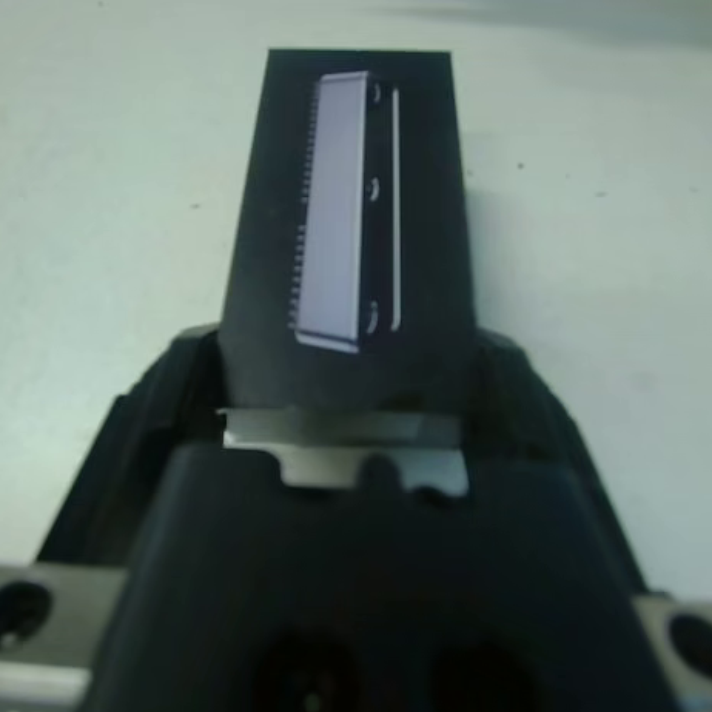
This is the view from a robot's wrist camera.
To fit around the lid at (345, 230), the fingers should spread 2.1 inches.
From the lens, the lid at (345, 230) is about 4.3 inches away.
